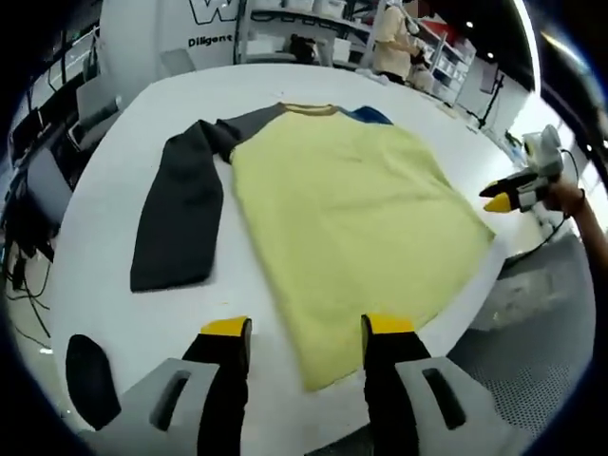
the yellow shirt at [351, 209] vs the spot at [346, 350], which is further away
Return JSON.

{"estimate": "yellow shirt at [351, 209]"}

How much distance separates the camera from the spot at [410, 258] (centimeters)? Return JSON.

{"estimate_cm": 19.2}

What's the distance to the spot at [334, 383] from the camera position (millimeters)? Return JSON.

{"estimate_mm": 116}

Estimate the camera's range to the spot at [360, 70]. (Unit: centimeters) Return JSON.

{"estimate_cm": 95.0}

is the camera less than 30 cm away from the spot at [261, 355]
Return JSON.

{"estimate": true}

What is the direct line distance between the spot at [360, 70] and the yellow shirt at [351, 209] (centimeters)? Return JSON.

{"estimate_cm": 124.4}

